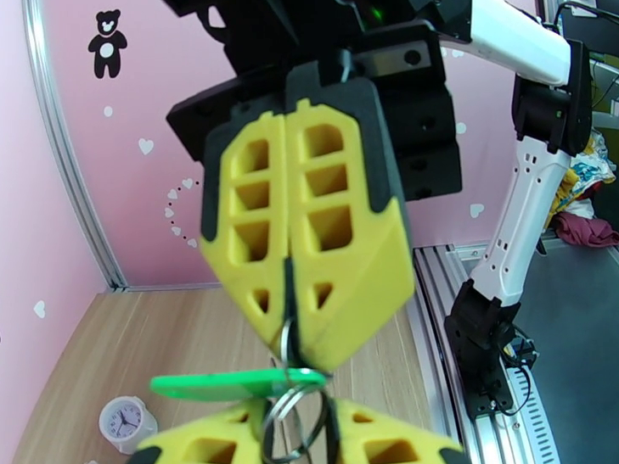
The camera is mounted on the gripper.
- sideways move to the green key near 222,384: 2.0cm left
